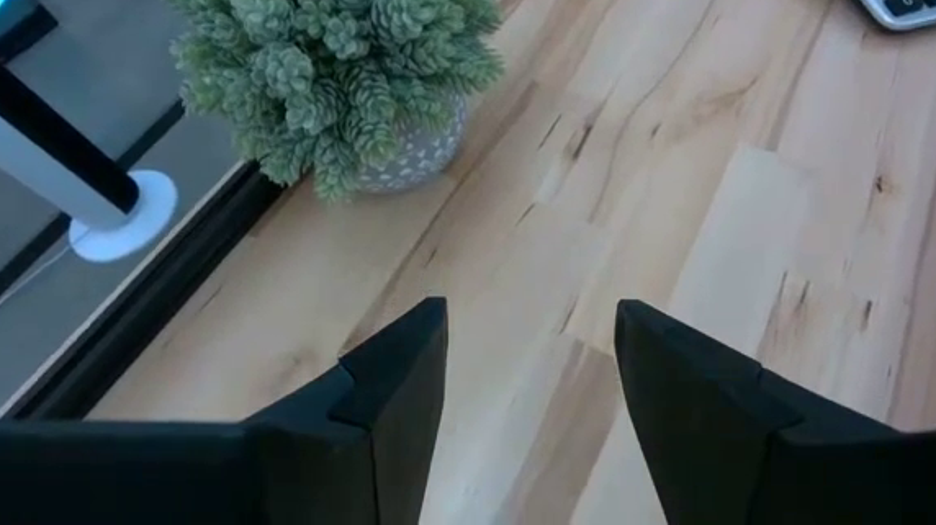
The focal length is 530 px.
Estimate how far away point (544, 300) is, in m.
0.267
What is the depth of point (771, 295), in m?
0.253
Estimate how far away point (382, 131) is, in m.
0.227
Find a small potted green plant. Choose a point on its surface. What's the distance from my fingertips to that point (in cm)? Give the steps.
Where the fingertips would meet: at (536, 328), depth ≈ 11.0 cm
Small potted green plant: at (378, 28), depth ≈ 21.5 cm
Forward = object depth − fingertip depth = 21.5 − 11.0 = 10.5 cm
Right of the fingertips ≈ -5.4 cm
Down from the fingertips ≈ -10.3 cm
Straight-line distance = √(forward² + right² + down²) = √(10.5² + (-5.4)² + (-10.3)²) = 15.7 cm
